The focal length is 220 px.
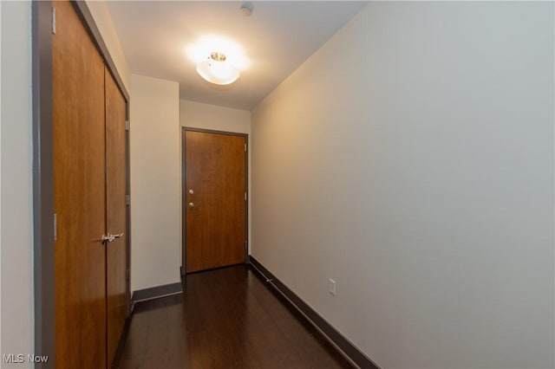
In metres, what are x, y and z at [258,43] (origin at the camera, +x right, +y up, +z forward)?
(-0.16, 1.20, 1.84)

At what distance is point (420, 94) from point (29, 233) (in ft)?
5.63

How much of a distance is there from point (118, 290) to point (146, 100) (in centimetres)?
191

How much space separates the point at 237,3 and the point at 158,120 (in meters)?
1.57

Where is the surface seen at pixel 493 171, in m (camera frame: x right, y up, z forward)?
(0.90, 0.06, 0.90)

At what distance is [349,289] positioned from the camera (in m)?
1.63

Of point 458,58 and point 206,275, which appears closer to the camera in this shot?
point 458,58

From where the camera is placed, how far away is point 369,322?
146cm

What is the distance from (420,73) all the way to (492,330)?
125 cm

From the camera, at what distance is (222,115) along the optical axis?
3334 mm

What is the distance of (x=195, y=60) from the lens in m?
2.07

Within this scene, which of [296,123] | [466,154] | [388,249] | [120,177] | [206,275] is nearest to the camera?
[466,154]

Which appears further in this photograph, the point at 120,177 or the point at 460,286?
the point at 120,177

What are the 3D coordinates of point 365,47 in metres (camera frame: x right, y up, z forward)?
(0.61, 0.95, 1.49)

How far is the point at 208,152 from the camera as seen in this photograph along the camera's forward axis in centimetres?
323

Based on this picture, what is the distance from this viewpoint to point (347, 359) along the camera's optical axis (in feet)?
5.22

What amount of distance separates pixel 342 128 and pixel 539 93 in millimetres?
1011

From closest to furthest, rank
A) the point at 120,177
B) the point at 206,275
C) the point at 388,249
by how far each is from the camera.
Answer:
the point at 388,249 < the point at 120,177 < the point at 206,275

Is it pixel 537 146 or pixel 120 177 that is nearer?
pixel 537 146

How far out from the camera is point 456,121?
1.01 m

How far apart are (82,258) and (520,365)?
1919mm

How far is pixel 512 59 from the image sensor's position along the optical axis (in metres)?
0.85

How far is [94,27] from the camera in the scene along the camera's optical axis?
1.17 m
